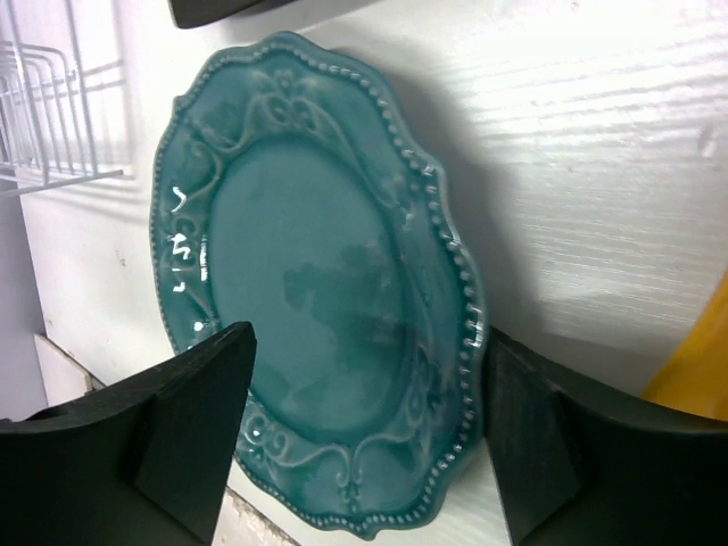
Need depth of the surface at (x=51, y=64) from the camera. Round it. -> approximately 0.37 meters
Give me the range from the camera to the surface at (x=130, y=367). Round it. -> approximately 0.38 meters
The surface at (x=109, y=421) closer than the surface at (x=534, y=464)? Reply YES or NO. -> YES
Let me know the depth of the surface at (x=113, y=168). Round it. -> approximately 0.33 meters
